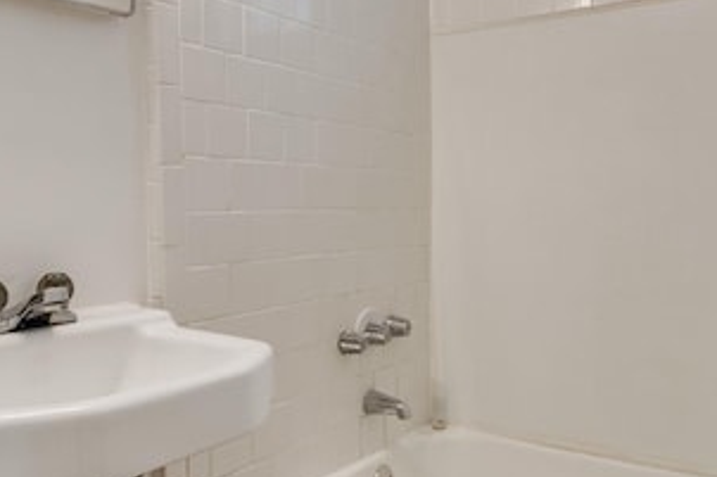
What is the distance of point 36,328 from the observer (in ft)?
3.94

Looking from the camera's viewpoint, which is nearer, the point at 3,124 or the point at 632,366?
the point at 3,124

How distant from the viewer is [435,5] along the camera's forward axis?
2.14m

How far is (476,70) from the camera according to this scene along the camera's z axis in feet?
6.79

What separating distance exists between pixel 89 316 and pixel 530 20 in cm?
148

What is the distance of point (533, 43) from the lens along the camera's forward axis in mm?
1946

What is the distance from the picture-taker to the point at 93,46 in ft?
4.32

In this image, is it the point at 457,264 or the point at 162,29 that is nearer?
the point at 162,29

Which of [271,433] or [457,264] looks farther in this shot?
[457,264]

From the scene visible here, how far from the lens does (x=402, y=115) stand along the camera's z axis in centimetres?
205

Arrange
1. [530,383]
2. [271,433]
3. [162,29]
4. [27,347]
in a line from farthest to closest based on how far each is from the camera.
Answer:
[530,383] > [271,433] > [162,29] > [27,347]

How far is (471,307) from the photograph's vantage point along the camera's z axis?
2131mm

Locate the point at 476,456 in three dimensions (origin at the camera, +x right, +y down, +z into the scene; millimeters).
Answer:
(382, 676, 2047)

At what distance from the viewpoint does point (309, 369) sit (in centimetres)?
175

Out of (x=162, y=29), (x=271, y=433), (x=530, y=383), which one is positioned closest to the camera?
(x=162, y=29)

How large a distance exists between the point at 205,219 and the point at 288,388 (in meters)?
0.50

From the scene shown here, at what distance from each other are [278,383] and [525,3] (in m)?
1.33

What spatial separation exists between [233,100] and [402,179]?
703 millimetres

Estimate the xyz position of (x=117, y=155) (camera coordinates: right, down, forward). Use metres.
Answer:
(-0.47, -0.17, 1.36)

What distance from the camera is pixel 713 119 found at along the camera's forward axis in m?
1.64

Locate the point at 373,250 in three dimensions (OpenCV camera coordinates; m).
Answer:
(0.06, 0.03, 1.96)

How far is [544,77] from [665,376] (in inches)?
37.2

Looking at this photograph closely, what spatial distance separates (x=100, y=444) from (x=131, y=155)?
2.26 ft
